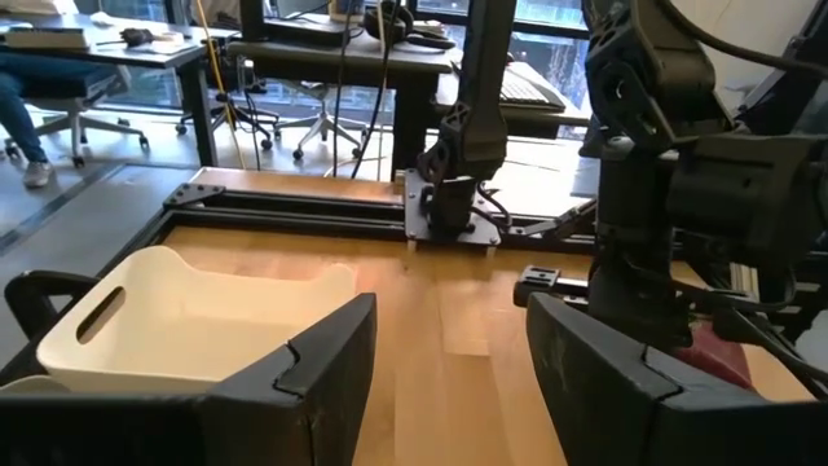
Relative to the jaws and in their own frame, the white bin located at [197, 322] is 219 mm left, 154 mm down and 245 mm forward.
